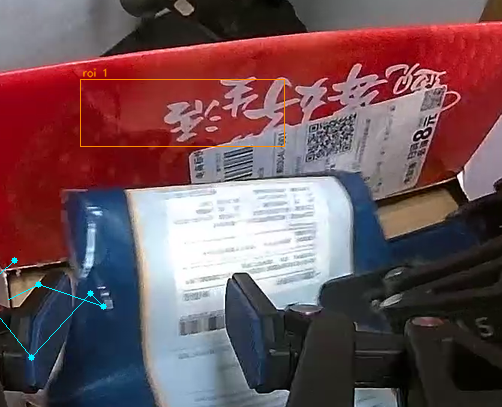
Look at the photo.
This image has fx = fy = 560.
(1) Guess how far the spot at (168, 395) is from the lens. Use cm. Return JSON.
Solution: {"result_cm": 14.3}
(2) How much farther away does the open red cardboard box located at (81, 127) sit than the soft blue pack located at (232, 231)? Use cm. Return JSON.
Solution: {"result_cm": 2.9}
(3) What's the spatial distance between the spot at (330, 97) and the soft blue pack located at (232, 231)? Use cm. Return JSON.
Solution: {"result_cm": 9.2}
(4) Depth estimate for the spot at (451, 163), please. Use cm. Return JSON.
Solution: {"result_cm": 31.3}
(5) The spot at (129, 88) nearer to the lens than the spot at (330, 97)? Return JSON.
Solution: {"result": true}
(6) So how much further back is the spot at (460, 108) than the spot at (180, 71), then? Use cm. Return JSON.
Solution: {"result_cm": 8.2}
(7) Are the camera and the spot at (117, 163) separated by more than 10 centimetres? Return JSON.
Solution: {"result": true}
